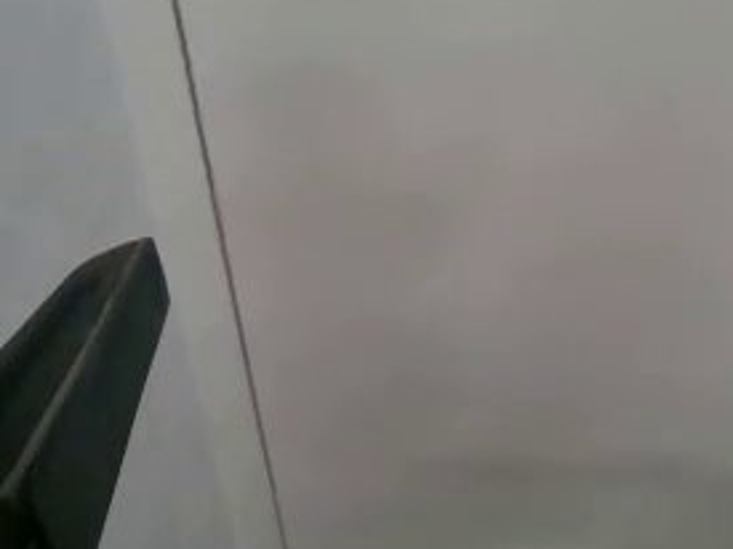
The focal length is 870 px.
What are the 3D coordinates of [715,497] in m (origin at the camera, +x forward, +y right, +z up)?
(0.617, 0.261, -0.165)

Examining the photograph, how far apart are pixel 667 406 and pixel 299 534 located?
0.975 ft

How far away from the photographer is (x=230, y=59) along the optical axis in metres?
0.410

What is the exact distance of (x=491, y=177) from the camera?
1.463 ft

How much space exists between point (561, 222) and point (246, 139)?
0.172m

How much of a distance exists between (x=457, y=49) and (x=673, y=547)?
46.1cm

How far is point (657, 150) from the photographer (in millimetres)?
431

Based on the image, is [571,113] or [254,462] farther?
[254,462]

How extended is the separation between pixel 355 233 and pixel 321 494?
244 millimetres

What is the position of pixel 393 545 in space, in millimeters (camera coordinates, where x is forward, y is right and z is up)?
(670, 22, -213)

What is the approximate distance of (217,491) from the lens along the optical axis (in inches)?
23.86

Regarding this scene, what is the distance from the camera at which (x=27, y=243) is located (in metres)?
0.337

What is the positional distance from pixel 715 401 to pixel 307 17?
36.0 cm

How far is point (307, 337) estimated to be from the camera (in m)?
0.525

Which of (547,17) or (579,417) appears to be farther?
(579,417)

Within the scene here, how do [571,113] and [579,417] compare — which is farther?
[579,417]

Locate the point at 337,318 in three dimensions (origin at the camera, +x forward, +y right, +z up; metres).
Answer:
(0.514, -0.016, -0.026)

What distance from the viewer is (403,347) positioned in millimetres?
529

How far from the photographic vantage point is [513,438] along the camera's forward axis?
579 mm

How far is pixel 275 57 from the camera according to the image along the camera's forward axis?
0.408 m

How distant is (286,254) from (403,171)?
0.085 metres
